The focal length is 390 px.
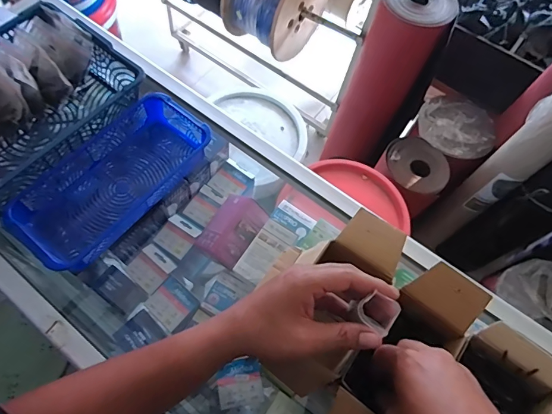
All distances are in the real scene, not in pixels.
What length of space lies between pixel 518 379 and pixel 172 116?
1.709 feet

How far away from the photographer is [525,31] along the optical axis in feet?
4.412

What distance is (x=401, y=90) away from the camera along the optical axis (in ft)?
4.491

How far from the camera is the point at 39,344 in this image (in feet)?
3.448

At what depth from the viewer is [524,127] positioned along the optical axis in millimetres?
1097

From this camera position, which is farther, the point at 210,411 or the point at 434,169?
the point at 434,169

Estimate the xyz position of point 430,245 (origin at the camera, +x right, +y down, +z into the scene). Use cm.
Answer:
(61.9, 15.4, 164.3)

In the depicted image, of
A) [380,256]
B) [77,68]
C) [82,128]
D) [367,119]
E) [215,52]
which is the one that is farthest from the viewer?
[215,52]

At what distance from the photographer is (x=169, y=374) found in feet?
1.184

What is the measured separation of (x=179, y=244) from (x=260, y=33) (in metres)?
1.000

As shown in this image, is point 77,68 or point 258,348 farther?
point 77,68

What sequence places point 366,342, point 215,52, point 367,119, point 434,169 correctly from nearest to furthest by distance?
point 366,342 < point 434,169 < point 367,119 < point 215,52

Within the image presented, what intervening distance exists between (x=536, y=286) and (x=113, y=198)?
3.718 feet

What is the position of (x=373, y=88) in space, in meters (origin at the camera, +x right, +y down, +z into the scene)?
(0.337, -0.415, 1.406)

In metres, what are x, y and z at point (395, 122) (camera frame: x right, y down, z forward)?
(0.433, -0.312, 1.479)

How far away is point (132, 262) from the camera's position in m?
0.616

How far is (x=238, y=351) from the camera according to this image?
0.351 metres

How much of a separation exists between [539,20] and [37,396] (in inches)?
65.95

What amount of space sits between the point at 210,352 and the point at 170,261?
0.952 ft

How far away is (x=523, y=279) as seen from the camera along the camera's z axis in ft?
3.727

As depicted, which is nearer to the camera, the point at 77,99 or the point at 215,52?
the point at 77,99

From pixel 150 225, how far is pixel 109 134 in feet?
0.467

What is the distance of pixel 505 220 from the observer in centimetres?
134.4
